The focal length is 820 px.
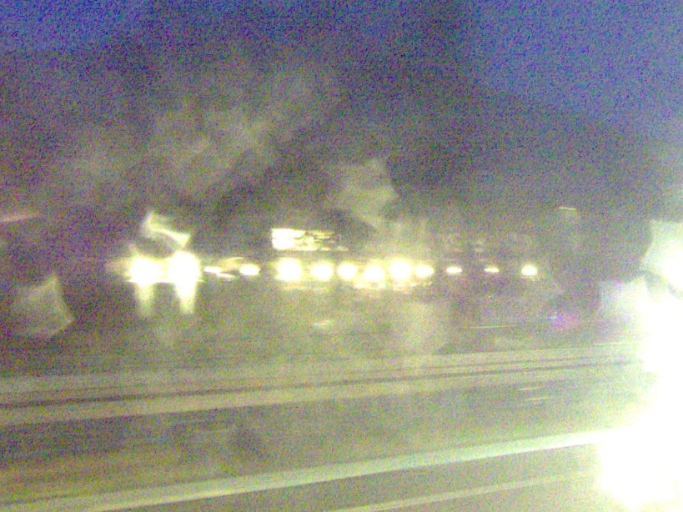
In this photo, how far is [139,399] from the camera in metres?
5.56

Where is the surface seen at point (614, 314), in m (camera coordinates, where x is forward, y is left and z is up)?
(50.61, -16.46, -3.43)

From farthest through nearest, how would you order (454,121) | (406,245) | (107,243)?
(406,245)
(107,243)
(454,121)

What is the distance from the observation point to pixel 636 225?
2767 inches

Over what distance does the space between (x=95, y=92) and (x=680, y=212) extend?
5674cm

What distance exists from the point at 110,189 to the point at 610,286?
32821mm

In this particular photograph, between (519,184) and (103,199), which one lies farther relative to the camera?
(519,184)

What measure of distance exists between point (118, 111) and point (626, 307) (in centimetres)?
3385

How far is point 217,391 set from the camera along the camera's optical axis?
5.88 m

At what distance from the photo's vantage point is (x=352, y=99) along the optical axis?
4216cm

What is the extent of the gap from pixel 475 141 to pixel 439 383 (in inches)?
1327

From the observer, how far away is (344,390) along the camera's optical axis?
652cm

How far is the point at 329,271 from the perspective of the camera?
129 ft

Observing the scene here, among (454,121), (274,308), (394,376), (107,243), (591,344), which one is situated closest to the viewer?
(394,376)

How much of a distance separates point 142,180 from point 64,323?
6417mm

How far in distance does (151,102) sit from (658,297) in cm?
3610

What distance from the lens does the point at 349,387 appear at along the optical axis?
6.52m

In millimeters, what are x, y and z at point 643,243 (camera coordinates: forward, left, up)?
(69693, -25052, 1015)

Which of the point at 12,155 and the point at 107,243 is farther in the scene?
the point at 107,243

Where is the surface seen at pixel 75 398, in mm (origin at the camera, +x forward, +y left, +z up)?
(5337, 1757, -905)

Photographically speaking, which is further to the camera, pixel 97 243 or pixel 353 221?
pixel 353 221

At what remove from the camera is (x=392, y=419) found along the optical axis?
283 inches

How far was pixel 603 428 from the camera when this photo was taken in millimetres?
8197
